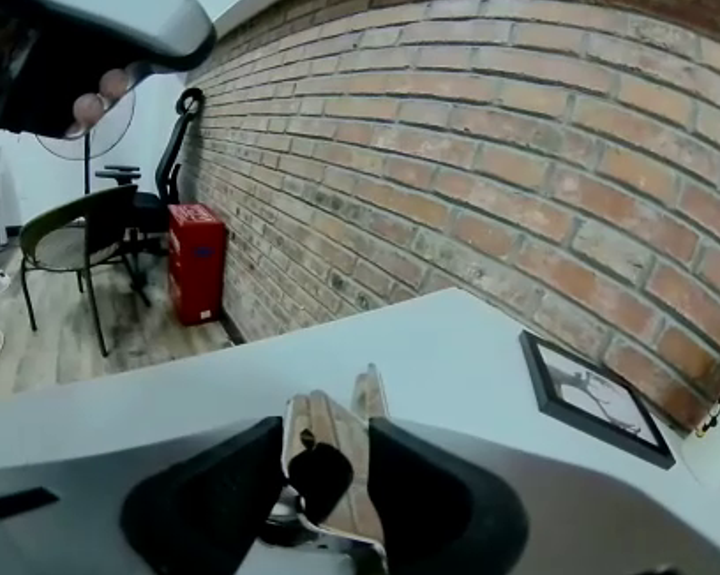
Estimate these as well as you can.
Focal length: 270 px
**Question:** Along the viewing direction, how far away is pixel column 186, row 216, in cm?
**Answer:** 99.7 cm.

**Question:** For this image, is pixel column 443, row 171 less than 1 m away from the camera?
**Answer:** Yes.

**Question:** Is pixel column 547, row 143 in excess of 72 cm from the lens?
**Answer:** No.

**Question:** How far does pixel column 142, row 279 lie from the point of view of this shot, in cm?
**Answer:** 130.2 cm.

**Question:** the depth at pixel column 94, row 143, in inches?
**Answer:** 50.7 in.

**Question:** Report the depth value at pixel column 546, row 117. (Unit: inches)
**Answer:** 12.9 in.

